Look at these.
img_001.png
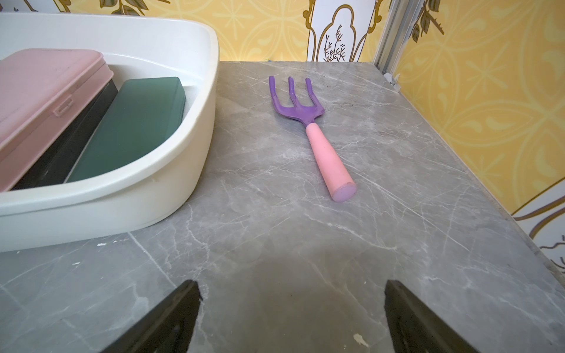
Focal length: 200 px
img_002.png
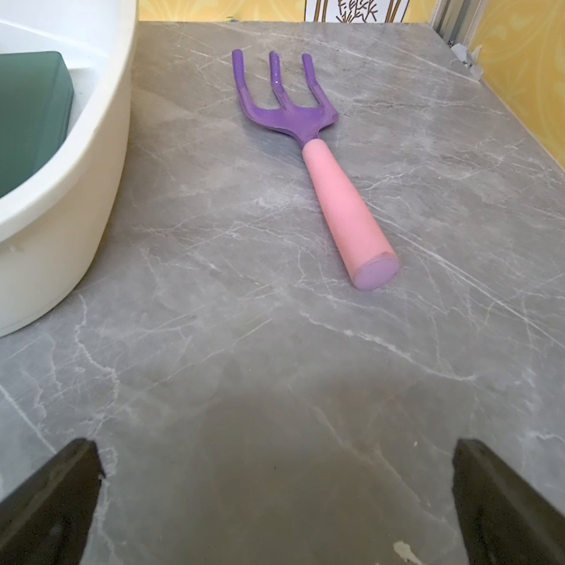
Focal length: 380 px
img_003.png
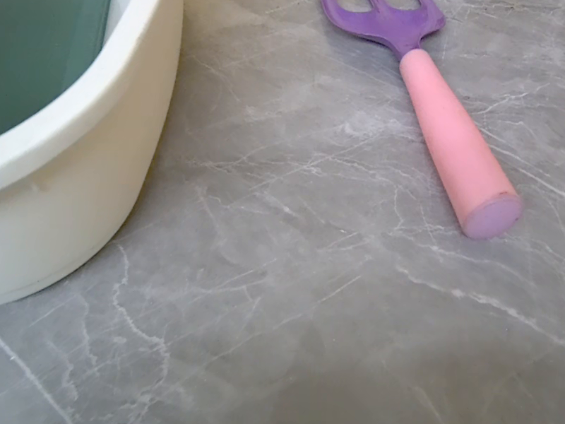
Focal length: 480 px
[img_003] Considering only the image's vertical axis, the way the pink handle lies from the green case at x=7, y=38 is down.
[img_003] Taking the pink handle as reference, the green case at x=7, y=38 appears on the left side in the photo.
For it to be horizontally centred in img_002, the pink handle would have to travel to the left.
